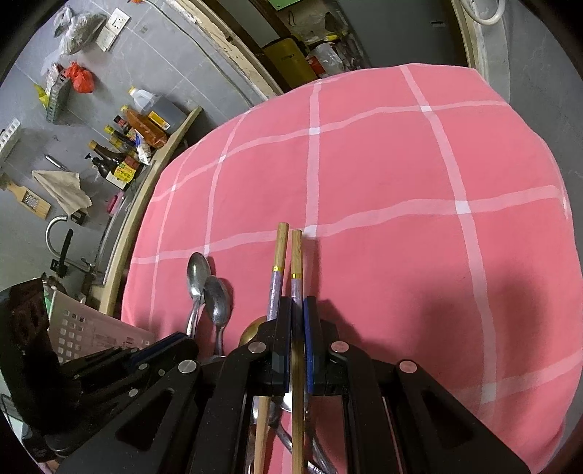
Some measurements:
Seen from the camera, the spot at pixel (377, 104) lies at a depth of 153 millimetres.
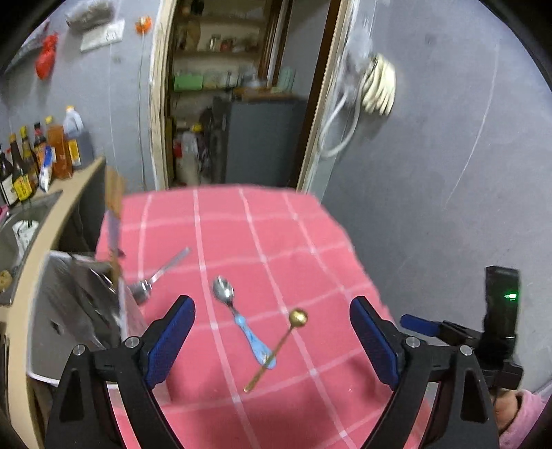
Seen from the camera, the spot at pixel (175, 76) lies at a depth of 1229 millimetres.
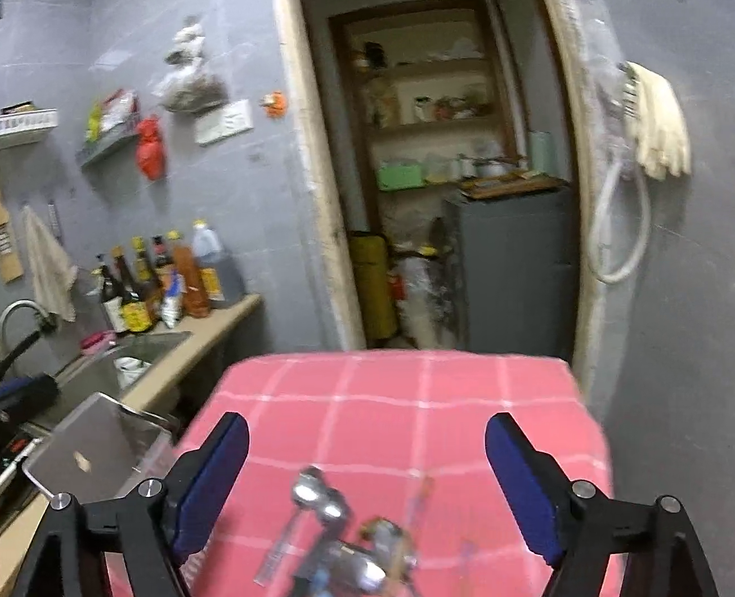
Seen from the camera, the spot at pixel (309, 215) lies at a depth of 869 millimetres.
